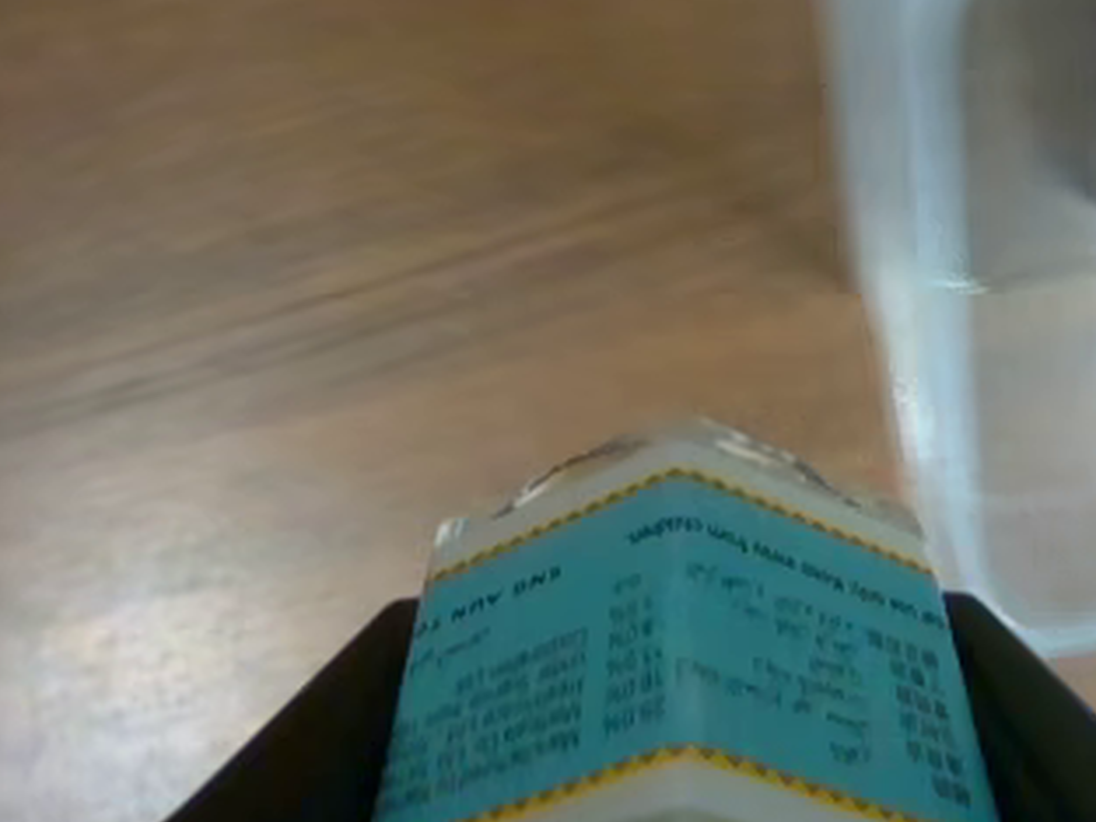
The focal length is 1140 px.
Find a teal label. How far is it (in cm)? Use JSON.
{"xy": [688, 631], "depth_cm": 6.9}
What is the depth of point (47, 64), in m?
0.23
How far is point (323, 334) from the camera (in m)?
0.26
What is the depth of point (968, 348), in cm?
27.9
